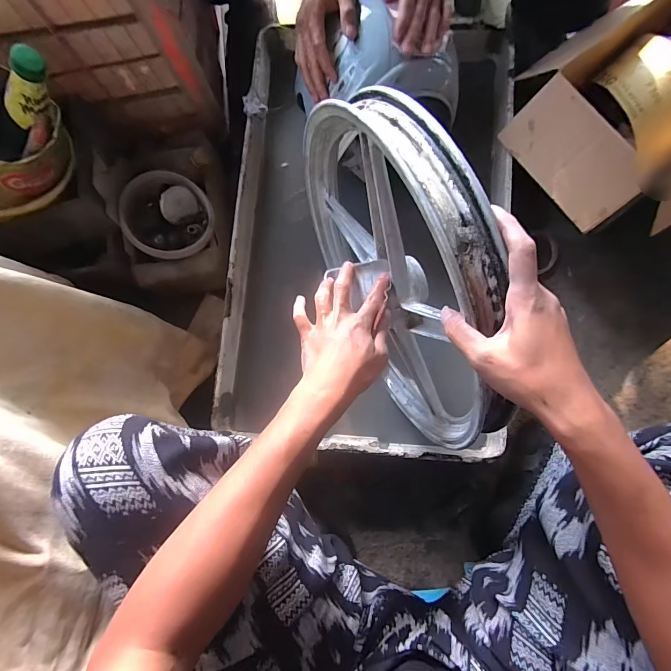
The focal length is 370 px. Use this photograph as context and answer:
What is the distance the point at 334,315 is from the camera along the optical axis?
1.344 ft

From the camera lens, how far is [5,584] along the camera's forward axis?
349 mm

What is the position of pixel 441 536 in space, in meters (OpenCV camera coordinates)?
(0.198, 0.373, 0.644)

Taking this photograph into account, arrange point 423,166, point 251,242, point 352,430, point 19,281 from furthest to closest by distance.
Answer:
point 251,242 > point 352,430 > point 19,281 > point 423,166

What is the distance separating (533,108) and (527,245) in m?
0.48

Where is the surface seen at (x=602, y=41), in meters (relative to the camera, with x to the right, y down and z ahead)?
(0.424, -0.462, 0.579)

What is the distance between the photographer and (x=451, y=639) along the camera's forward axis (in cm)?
38.7

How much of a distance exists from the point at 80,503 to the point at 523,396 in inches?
14.23

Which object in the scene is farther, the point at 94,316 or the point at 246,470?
the point at 94,316

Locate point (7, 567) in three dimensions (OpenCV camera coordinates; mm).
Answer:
(-303, 217, 351)

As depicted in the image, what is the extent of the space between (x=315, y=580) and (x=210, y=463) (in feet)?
0.58

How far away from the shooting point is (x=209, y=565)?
0.910ft

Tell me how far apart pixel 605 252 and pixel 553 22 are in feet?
1.47

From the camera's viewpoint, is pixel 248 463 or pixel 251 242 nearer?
pixel 248 463

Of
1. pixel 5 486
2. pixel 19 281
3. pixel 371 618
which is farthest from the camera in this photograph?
pixel 19 281

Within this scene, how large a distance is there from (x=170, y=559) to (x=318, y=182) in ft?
1.65

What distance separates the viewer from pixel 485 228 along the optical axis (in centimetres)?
28.9

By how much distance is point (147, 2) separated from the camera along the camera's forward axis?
0.60 metres

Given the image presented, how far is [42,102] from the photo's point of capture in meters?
0.51

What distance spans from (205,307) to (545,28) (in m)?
0.86

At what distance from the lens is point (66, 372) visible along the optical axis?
20.91 inches

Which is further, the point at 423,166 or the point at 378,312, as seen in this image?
the point at 378,312

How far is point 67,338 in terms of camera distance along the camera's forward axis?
52.9 cm
